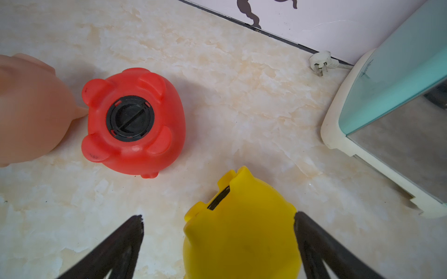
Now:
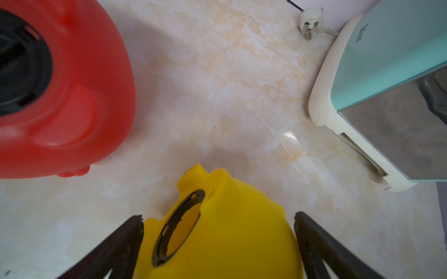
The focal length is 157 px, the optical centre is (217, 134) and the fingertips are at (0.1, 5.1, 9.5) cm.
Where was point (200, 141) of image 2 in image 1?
[226, 160]
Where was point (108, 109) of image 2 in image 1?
[174, 137]
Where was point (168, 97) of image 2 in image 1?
[204, 129]
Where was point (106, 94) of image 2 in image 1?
[174, 129]
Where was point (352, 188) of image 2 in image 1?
[378, 211]
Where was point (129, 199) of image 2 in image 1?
[178, 199]
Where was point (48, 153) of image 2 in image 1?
[148, 158]
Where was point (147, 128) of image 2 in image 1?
[190, 150]
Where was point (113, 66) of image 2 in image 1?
[177, 115]
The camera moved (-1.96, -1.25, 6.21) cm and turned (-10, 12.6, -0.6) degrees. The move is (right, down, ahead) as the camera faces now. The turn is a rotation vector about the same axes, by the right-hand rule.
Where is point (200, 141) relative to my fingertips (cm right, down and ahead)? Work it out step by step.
Match in image 1: (226, 160)
Lens distortion: small
Corrected for the turn = (226, 160) rotated by (10, -12.6, 0.6) degrees = (191, 132)
Parallax in x = 191 - 200 = -9 px, too small to triangulate
Depth by eye: about 18.1 cm
Right of the camera = (x - centre x) * depth / focal length = (200 - 217) * 18.1 / 157 = -2.0 cm
Down from the camera = (y - centre y) * depth / focal length = (141 - 134) * 18.1 / 157 = 0.8 cm
From the fingertips = (right, down, depth) - fingertips = (-2.0, 0.8, 18.1) - (0.1, 5.1, 9.5) = (-2.1, -4.3, 8.6) cm
Between the fingers? no
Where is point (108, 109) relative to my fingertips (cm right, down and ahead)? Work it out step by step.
Match in image 1: (174, 137)
Lens distortion: small
Corrected for the turn = (174, 137) rotated by (10, -12.6, 0.6) degrees = (133, 108)
Parallax in x = 133 - 108 = 25 px
Pixels from centre = 133 - 217 = -84 px
Depth = (focal length * move right - pixels from centre * move ahead) / parallax = (157 * (-1.96) - (-84) * 6.21) / 25 = (-307.72 - (-521.64)) / 25 = 213.92 / 25 = 8.6 cm
Right of the camera = (x - centre x) * depth / focal length = (108 - 217) * 8.6 / 157 = -6.0 cm
Down from the camera = (y - centre y) * depth / focal length = (109 - 134) * 8.6 / 157 = -1.4 cm
From the fingertips = (right, down, depth) - fingertips = (-6.0, -1.4, 8.6) - (0.1, 5.1, 9.5) = (-6.1, -6.5, -0.9) cm
Between the fingers? no
